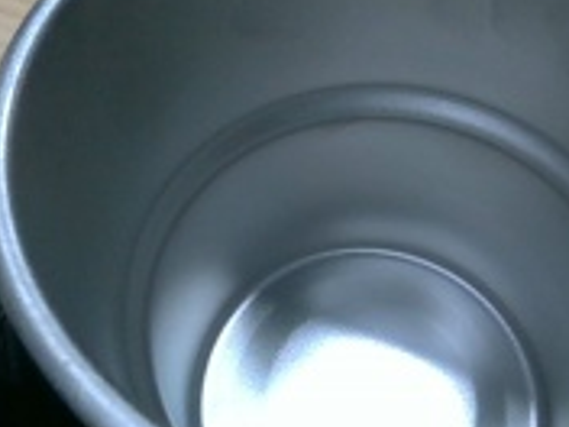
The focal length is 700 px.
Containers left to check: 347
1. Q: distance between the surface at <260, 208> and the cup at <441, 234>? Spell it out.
one inch
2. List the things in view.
metal container, light wood-like surface
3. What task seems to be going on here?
The camera is being held over or moved into an empty metal container, but the exact task isn't clear.
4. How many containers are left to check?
347 containers
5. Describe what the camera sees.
The camera looks down into a round, grey metal container with a rounded rim and smooth walls. A raised ring runs around the inside, and bright light reflects off the shiny round bottom. A bit of light, wood-like surface shows at the top left corner, and the bottom left corner is dark.
